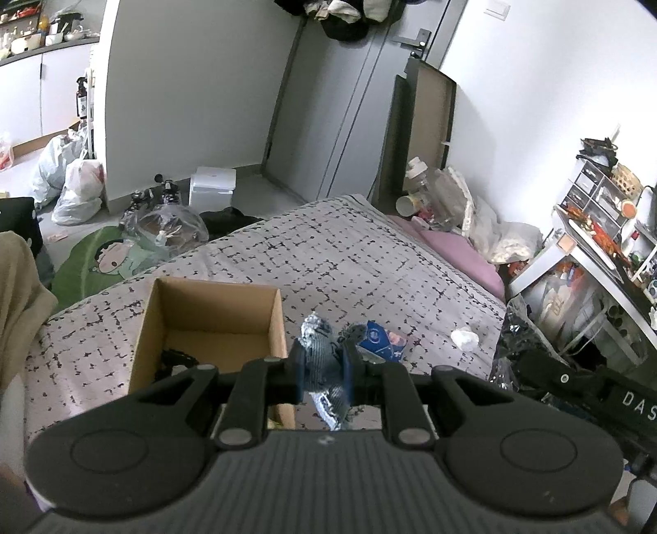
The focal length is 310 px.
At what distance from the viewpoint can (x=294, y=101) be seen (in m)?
1.377

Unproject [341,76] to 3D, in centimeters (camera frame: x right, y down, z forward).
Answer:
(7.2, -88.1, 116.1)

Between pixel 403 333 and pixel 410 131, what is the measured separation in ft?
1.849

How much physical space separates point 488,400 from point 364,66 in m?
1.362

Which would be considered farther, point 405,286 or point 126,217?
point 126,217

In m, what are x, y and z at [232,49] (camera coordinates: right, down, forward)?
(-0.405, -0.977, 1.025)

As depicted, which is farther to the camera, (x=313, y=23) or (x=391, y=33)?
(x=313, y=23)

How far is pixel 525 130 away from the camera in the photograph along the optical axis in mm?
782

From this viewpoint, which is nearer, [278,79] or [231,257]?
[231,257]

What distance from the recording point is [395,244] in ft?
2.119

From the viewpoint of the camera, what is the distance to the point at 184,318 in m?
0.357

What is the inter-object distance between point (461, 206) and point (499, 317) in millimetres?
347

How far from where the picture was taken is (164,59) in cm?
84.2

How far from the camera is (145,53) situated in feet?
2.513

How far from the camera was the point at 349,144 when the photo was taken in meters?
1.285

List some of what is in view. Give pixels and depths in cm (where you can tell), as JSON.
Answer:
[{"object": "cluttered desk", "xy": [607, 255]}, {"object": "open cardboard box", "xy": [205, 328], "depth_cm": 37.5}, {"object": "green mat", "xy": [102, 263], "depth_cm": 91.0}, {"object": "pink pillow", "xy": [464, 255], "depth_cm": 71.0}, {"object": "blue packet", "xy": [384, 338], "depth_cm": 43.8}, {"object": "blue-grey denim cloth", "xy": [324, 362], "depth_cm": 12.9}]

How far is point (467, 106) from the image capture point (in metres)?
0.890
